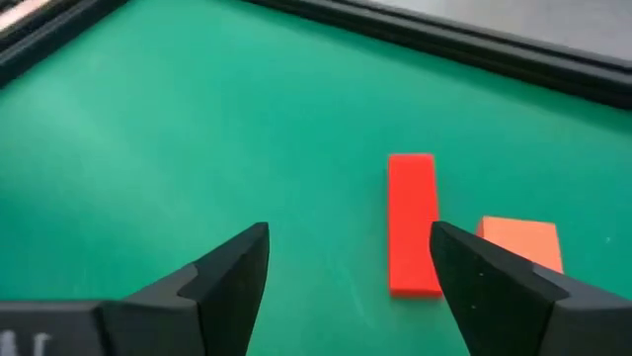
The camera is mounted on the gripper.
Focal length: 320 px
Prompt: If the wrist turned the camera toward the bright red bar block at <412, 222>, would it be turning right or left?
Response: Right.

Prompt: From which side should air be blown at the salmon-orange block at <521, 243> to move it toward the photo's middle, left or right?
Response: Right.

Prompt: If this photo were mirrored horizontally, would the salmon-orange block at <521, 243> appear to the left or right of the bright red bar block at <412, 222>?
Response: Left.

